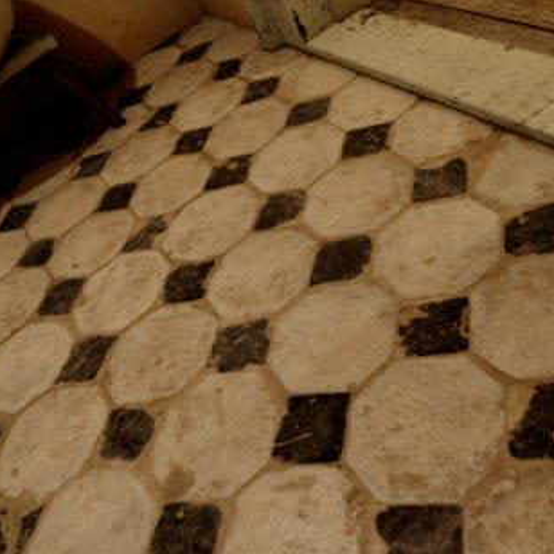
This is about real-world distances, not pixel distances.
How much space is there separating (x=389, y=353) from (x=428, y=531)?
33 cm

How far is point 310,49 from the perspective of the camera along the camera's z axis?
6.25 feet

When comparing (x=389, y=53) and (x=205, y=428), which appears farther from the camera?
(x=389, y=53)

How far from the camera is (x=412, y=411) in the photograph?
916 millimetres

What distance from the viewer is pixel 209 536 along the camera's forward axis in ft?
3.05

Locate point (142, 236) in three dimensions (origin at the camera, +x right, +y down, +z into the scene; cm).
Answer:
(-35, -10, 162)

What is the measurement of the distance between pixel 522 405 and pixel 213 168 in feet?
3.76

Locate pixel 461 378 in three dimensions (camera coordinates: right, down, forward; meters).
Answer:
(0.31, 0.17, 0.91)

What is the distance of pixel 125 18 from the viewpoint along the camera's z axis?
2.45 metres

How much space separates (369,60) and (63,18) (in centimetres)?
128

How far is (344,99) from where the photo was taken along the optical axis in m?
1.66

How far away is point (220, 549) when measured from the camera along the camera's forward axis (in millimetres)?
907

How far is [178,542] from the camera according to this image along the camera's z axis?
950 millimetres

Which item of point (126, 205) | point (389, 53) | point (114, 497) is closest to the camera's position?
point (114, 497)

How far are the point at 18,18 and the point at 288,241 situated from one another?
5.13ft

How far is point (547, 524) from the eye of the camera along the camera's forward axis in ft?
2.33

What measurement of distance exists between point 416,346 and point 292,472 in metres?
0.31

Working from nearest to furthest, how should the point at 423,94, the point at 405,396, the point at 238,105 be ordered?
the point at 405,396, the point at 423,94, the point at 238,105

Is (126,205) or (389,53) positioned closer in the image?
(389,53)

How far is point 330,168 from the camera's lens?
1468 millimetres

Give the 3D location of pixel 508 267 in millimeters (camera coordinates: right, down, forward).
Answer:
(431, -17, 1023)

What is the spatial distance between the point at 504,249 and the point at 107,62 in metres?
1.96

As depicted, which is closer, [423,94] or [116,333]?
[116,333]
